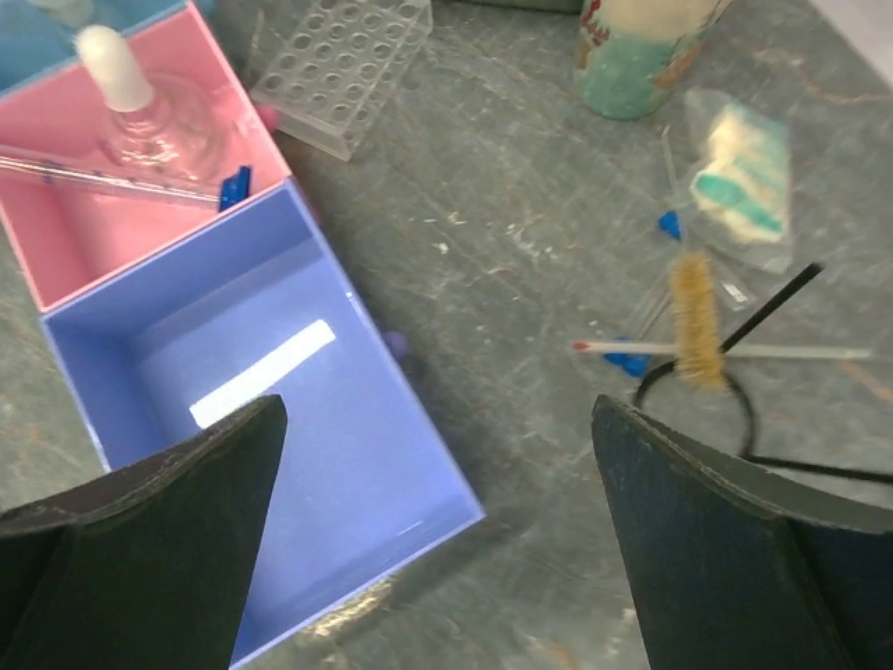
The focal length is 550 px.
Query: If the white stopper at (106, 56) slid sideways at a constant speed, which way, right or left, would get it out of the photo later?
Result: Right
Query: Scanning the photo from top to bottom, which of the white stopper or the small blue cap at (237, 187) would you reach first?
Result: The white stopper
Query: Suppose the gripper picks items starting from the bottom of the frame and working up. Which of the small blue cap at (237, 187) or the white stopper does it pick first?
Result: The small blue cap
